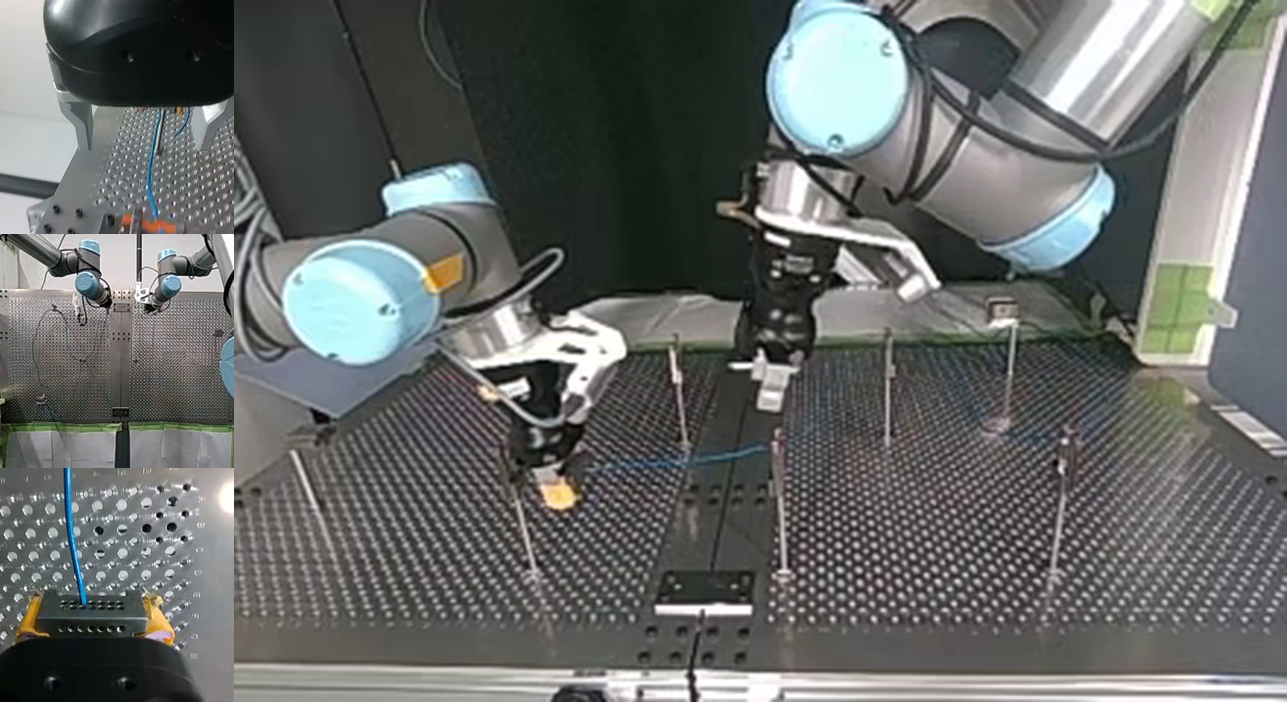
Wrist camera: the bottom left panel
- For this image, determine the depth of pixel (232, 545).
[1] 267 millimetres
[2] 72 millimetres
[3] 513 millimetres
[4] 139 millimetres
- [1]
- How far into the scene is pixel (174, 647), counting from the camera?
[1] 163 millimetres
[2] 300 millimetres
- [2]
- Between the grey connector at (90, 625) and pixel (133, 508), what's closest to the camera?
[1] pixel (133, 508)
[2] the grey connector at (90, 625)
- [2]
- how far apart pixel (199, 562) and the grey connector at (90, 625)
[1] 128 millimetres
[2] 186 millimetres
[3] 60 millimetres
[4] 88 millimetres
- [2]
- How far away from the viewer does pixel (209, 593) sit?
[1] 174 millimetres
[2] 281 millimetres
[3] 456 millimetres
[4] 739 millimetres
- [2]
- What's the distance to pixel (199, 562) from the camera position?
[1] 428 millimetres
[2] 273 millimetres
- [2]
- what depth is pixel (190, 488) at
[1] 255 millimetres
[2] 96 millimetres
[3] 416 millimetres
[4] 157 millimetres
- [1]
- In three-dimensional space, how far apart are pixel (232, 545) and pixel (174, 647)?
[1] 182 millimetres
[2] 110 millimetres
- [2]
